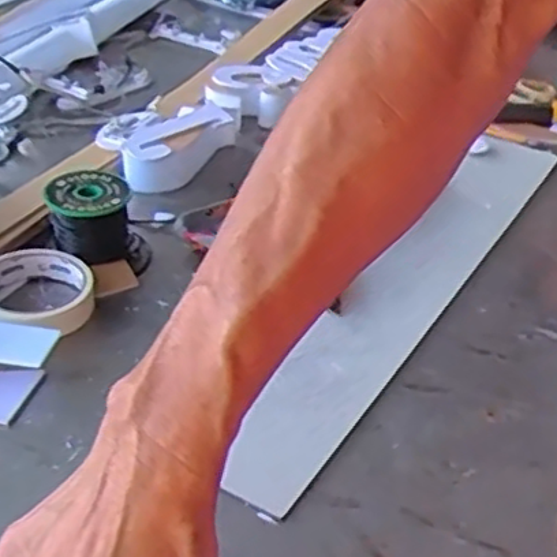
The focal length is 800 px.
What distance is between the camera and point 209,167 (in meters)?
0.886

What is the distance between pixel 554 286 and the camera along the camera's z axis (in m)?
0.715

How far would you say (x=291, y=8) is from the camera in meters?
1.206

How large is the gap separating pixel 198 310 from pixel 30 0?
40.11 inches

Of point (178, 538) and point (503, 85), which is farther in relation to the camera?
point (503, 85)

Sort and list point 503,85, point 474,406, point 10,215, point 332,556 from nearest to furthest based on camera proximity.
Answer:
1. point 503,85
2. point 332,556
3. point 474,406
4. point 10,215

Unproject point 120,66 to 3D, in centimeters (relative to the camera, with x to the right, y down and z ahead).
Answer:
(-19.9, -26.8, 103.7)

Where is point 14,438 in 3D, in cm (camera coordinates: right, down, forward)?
(-17.4, 10.6, 53.1)

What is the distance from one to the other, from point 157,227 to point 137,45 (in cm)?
47.3

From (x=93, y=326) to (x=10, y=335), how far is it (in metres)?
0.072

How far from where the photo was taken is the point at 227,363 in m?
0.310

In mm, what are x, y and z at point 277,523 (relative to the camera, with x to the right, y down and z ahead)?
(0, 149, 482)

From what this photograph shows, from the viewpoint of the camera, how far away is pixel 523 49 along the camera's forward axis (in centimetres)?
34.9

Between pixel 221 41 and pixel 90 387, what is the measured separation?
2.294 feet

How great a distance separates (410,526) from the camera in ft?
1.605

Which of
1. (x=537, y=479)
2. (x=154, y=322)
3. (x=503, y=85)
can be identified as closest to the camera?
(x=503, y=85)

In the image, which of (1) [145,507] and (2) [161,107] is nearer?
(1) [145,507]

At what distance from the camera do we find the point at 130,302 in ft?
2.161

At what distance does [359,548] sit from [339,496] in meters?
0.039

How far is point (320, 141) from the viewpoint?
1.071ft

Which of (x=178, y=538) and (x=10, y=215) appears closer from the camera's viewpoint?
(x=178, y=538)

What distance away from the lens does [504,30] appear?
33.7 centimetres

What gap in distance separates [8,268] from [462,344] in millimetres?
370
